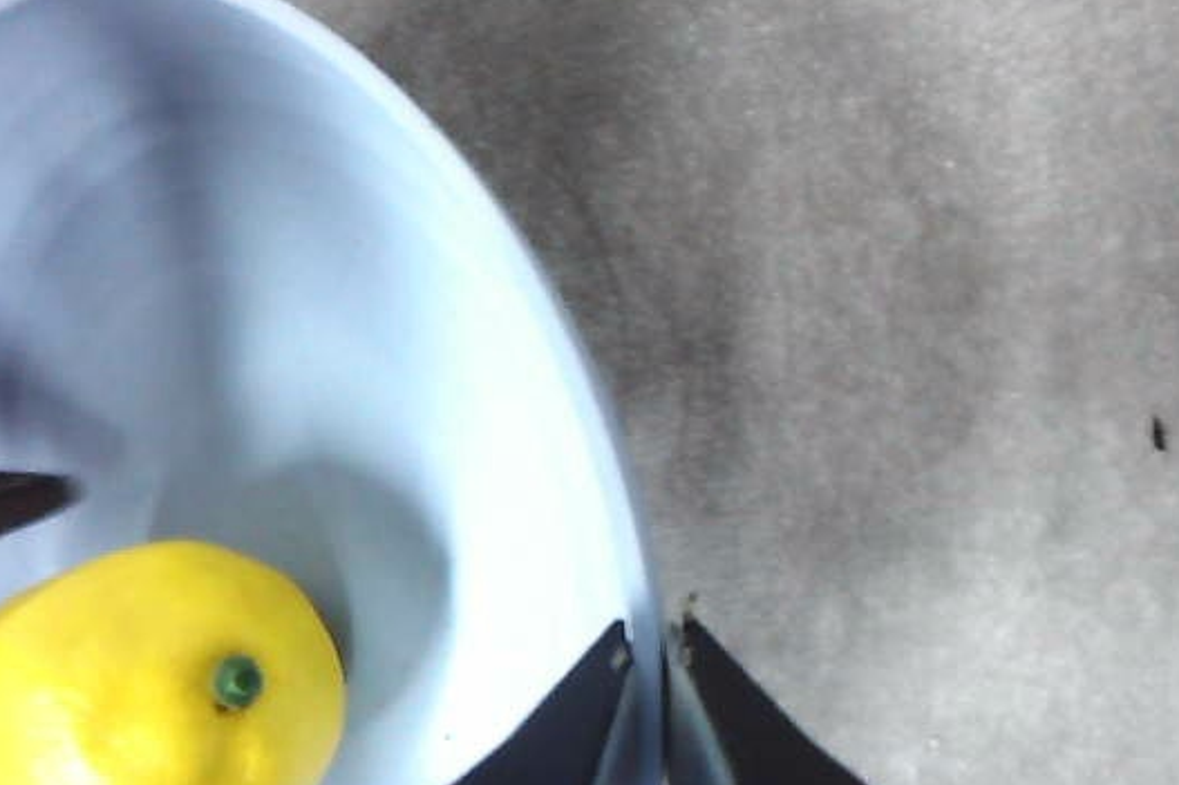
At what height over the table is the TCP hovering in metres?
0.081 metres
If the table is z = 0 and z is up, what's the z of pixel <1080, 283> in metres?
0.000 metres
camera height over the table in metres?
0.188 metres
